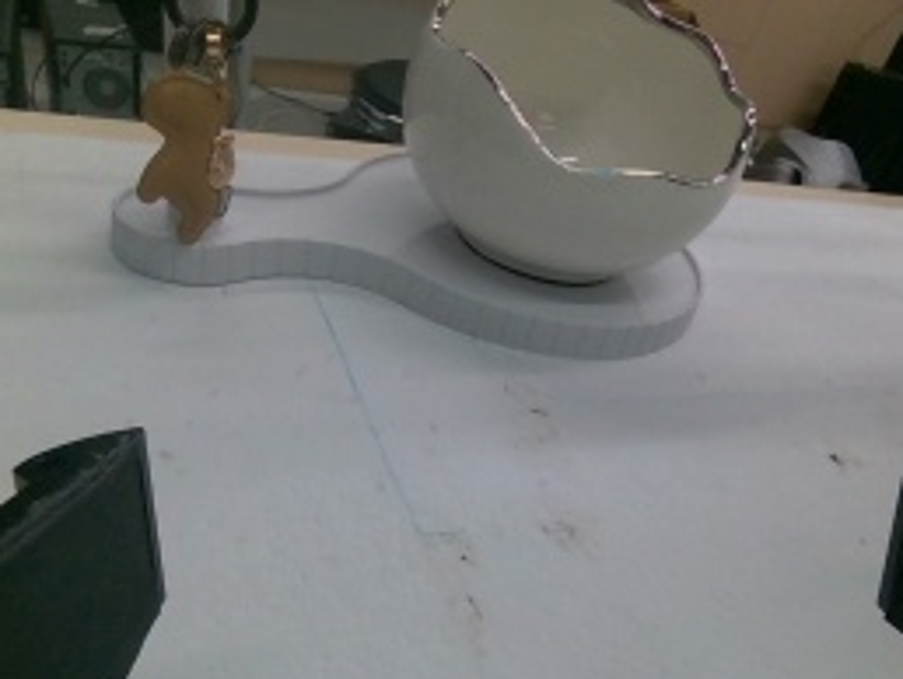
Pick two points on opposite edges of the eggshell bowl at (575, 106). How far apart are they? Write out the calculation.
Real span ≈ 12.8 cm
Edge pixels: (407, 141), (750, 141)
Apparent span = 750 - 407 = 343 px
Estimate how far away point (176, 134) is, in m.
0.24
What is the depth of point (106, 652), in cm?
7.4
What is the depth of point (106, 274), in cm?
26.5
